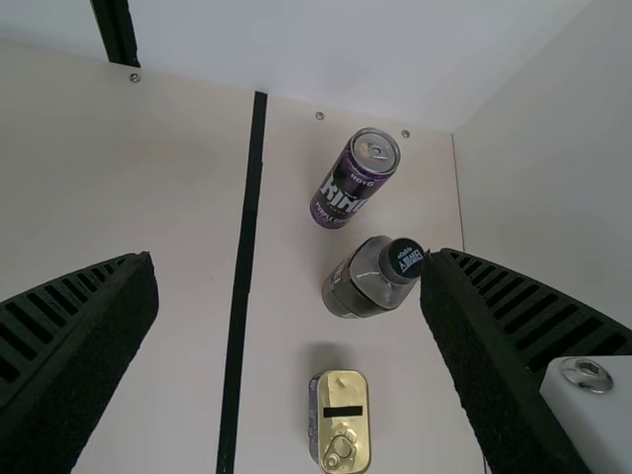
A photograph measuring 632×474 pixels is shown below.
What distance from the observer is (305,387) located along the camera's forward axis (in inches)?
17.44

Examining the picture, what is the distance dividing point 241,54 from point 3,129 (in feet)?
0.964

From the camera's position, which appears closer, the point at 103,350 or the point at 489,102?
the point at 103,350

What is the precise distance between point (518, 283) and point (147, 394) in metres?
0.410

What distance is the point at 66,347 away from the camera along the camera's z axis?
0.235ft

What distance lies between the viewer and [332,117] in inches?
22.92

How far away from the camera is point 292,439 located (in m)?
0.421

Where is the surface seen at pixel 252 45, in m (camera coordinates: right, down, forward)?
(-0.081, -0.240, 0.485)

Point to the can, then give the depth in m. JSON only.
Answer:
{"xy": [355, 177], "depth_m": 0.396}

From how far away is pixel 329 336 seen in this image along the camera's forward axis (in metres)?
0.470

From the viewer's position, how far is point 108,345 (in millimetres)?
84

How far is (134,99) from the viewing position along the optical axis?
0.503 m

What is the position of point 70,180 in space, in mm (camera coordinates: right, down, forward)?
(-286, -65, 447)

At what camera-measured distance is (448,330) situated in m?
0.090

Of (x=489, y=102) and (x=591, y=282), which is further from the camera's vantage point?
(x=489, y=102)

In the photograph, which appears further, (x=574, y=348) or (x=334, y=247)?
(x=334, y=247)

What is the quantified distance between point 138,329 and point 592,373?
0.320 ft

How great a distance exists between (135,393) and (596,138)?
0.539 metres
